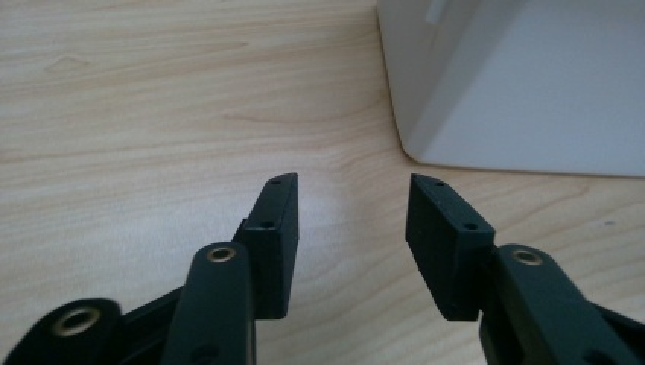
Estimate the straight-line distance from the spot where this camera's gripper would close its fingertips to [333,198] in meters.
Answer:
0.05

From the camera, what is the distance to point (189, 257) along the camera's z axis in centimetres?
14.3

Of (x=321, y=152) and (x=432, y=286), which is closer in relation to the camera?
(x=432, y=286)

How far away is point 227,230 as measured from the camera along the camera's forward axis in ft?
0.50

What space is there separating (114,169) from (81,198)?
1.9 centimetres

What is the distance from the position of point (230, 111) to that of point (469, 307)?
15.5cm

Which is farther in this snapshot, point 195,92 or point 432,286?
point 195,92

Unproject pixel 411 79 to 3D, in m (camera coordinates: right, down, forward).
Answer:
(0.045, -0.053, 0.169)

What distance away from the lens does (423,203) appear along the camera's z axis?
0.302 ft

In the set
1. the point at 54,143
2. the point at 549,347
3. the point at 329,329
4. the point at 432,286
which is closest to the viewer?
the point at 549,347

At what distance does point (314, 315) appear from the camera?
138 mm

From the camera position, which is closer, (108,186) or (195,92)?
(108,186)

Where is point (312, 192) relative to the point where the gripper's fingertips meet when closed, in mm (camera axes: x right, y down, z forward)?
(-15, -3, 53)

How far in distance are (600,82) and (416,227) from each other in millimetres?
103

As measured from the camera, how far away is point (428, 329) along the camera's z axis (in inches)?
5.56

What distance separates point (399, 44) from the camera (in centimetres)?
18.8

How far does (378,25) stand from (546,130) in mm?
143

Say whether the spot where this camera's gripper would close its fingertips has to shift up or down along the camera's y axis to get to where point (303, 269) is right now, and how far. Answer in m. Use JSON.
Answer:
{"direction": "down", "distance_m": 0.031}

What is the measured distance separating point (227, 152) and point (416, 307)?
0.12m

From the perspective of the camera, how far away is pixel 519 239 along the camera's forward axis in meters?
0.17

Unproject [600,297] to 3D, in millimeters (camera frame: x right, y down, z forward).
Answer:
(134, 55, 158)

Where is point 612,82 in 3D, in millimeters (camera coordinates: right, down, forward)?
(114, -40, 130)

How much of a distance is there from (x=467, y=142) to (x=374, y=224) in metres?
0.06

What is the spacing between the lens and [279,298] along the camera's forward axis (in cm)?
7.9

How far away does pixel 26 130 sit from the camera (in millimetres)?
161

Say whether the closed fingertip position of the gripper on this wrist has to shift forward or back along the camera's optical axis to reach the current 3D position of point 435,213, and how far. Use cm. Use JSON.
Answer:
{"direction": "back", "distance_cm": 2.9}

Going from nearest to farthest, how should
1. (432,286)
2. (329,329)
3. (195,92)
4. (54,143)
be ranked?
(432,286), (329,329), (54,143), (195,92)
